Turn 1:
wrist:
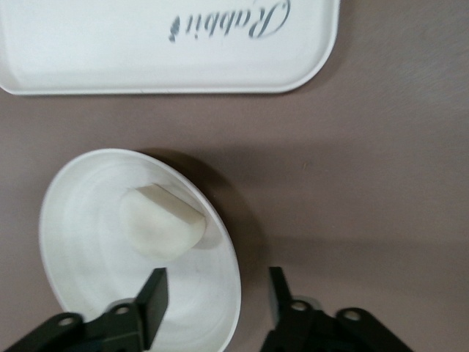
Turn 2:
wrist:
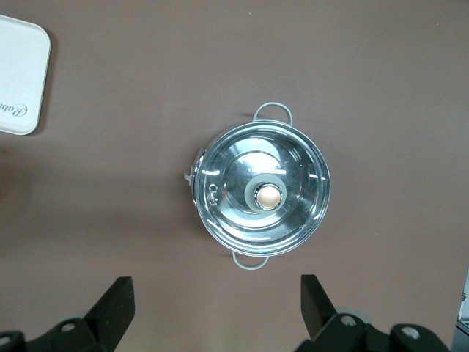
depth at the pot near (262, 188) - 17.8 in.
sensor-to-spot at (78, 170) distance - 23.6 in.
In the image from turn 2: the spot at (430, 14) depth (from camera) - 24.0 in.
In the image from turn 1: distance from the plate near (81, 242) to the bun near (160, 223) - 3.9 in.
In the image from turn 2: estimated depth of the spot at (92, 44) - 22.5 in.
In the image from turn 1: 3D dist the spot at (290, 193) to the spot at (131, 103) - 5.7 in.
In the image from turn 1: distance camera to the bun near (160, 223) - 8.2 in.
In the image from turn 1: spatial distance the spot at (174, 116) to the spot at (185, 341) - 7.4 in.
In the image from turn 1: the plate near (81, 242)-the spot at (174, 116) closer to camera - The spot at (174, 116).
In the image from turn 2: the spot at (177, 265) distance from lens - 25.3 in.
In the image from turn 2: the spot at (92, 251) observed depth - 24.6 in.
